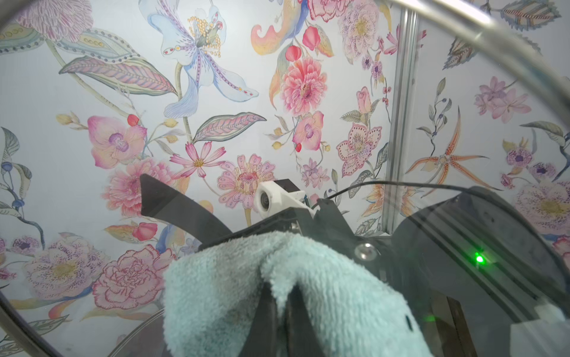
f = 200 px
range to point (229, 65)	16 inches
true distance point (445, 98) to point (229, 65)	21 inches
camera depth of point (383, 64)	22 inches
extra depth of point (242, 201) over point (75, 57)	7 inches
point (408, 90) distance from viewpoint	23 inches
